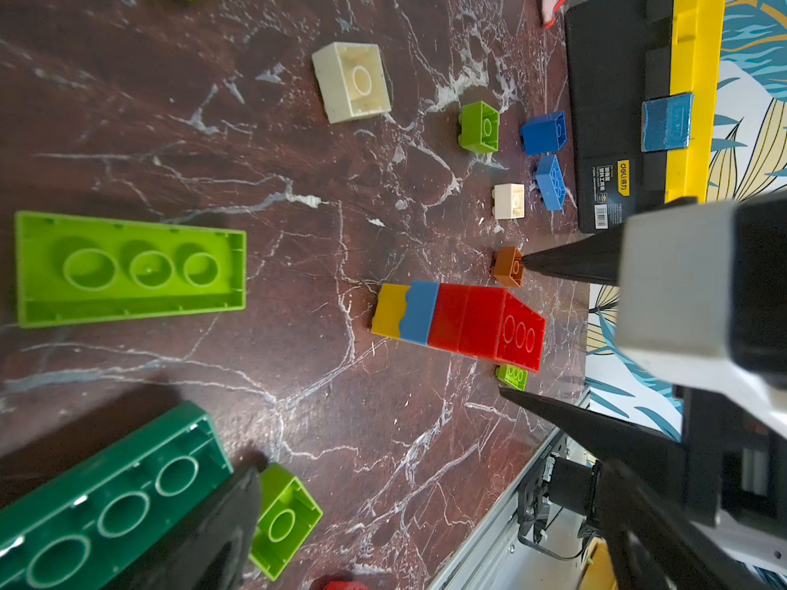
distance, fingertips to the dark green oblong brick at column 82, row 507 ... 11.4 centimeters.
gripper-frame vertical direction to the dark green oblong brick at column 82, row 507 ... Down.
